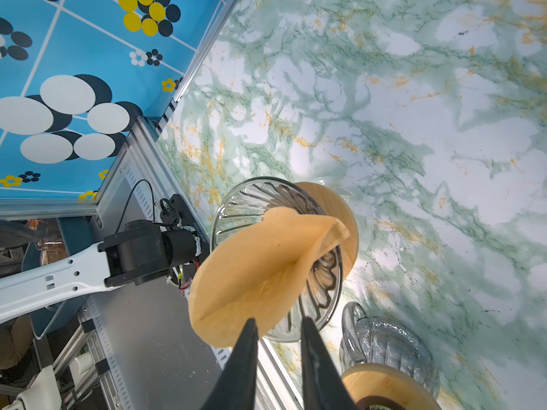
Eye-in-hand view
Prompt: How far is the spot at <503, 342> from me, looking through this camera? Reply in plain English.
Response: Around 0.242 m.

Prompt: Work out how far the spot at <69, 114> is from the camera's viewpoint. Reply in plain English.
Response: About 0.457 m.

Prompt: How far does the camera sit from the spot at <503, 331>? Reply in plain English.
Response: Approximately 0.241 m.

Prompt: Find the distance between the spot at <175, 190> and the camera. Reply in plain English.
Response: The spot at <175, 190> sits about 0.489 m away.

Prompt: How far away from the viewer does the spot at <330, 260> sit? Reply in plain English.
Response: About 0.147 m.

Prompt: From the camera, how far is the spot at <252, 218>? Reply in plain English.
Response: I'd say 0.192 m.

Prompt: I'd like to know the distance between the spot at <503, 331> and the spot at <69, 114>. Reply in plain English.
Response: ~0.745 m

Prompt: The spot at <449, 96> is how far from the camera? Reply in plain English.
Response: I'd say 0.256 m.

